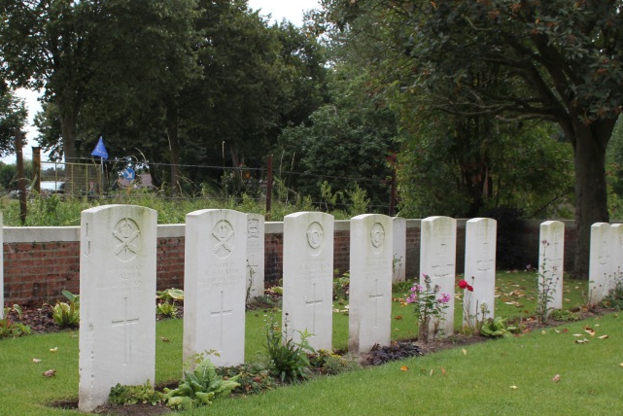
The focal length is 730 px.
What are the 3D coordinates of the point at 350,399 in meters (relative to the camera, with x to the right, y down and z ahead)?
(0.29, 1.43, 5.41)

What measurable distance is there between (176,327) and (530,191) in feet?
43.3

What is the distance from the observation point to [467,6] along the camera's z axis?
12430 mm

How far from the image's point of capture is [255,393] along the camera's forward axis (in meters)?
5.69

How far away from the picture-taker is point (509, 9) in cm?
1222

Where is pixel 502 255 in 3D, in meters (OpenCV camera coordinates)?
(4.67, 1.17, 18.29)

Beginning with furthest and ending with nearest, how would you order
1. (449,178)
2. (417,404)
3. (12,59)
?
(12,59), (449,178), (417,404)

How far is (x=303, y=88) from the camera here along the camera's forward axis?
40.4 metres

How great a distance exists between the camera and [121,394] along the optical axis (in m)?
5.16

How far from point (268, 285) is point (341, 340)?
4388 mm

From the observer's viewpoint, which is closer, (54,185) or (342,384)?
(342,384)

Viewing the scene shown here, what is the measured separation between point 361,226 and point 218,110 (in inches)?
1080

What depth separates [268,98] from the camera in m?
34.2

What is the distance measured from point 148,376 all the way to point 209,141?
33135 millimetres

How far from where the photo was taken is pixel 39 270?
9386mm

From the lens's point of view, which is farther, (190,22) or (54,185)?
(190,22)

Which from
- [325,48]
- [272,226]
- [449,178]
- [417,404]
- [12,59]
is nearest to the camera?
[417,404]

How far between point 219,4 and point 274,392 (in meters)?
29.7

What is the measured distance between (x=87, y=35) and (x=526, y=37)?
1720 cm

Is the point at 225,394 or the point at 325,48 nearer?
the point at 225,394

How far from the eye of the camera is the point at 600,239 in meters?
11.5

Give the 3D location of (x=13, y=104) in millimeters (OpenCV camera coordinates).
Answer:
(-15154, -5283, 36290)

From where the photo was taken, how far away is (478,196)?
61.3 ft
